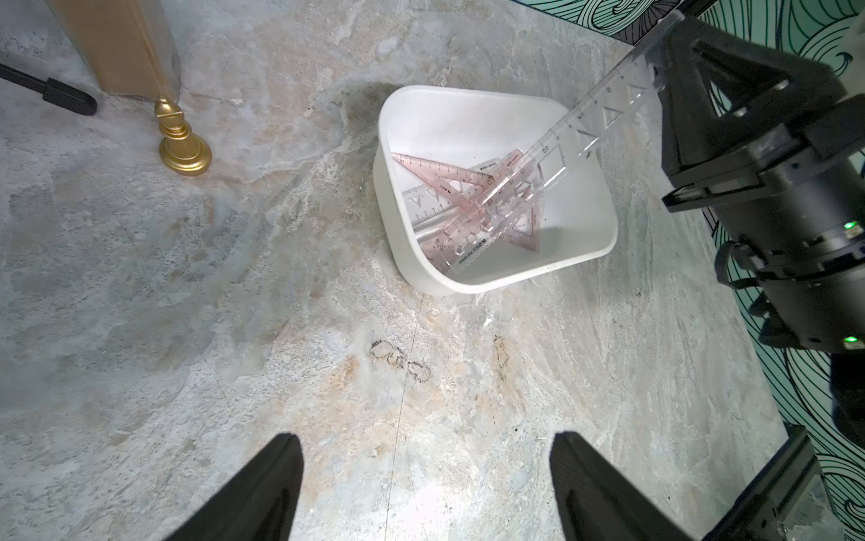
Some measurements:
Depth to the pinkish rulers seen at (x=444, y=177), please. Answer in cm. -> It's 31.5 cm away.
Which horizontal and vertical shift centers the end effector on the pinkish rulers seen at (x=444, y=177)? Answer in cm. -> Move 1.9 cm to the right and 3.1 cm up.
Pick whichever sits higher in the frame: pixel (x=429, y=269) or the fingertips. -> Pixel (x=429, y=269) is higher in the frame.
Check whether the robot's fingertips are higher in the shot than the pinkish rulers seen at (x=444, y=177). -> No.
